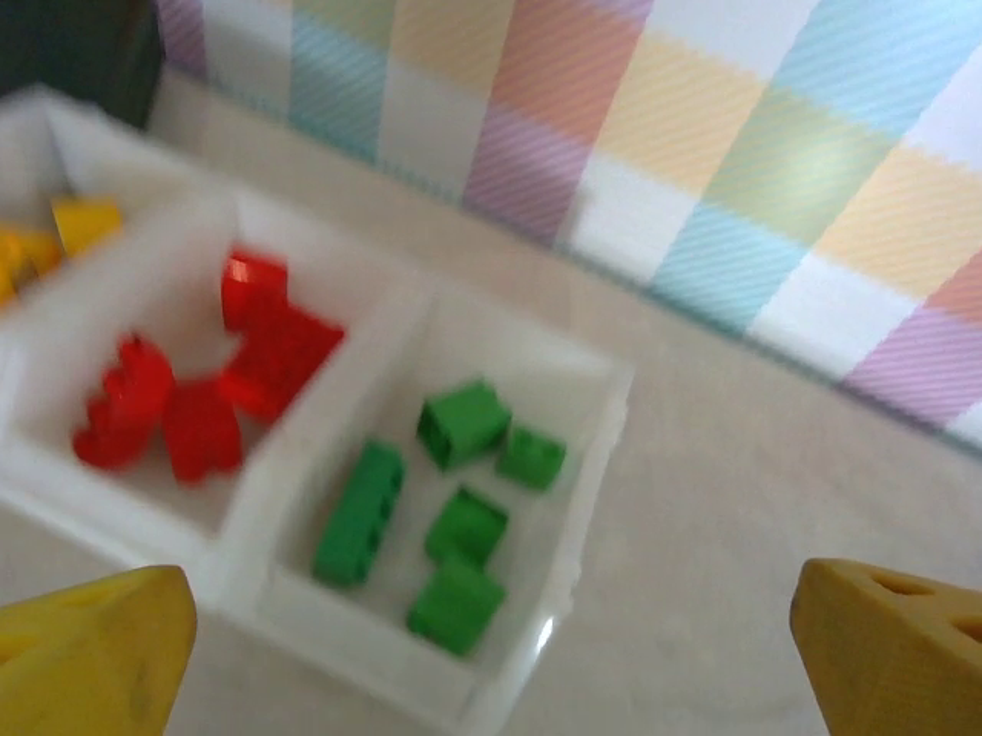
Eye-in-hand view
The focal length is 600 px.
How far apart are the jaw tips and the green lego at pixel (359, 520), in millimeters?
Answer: 189 mm.
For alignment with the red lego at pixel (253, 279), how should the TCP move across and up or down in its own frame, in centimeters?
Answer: Left 12.9 cm; down 2.9 cm.
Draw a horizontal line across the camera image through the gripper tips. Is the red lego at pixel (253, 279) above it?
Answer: Yes.
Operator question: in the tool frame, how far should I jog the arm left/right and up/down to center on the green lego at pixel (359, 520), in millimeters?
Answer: Left 58 mm; down 107 mm.
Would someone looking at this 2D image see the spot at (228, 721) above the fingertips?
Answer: No.
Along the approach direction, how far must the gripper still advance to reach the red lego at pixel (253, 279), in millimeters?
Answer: 251 mm.
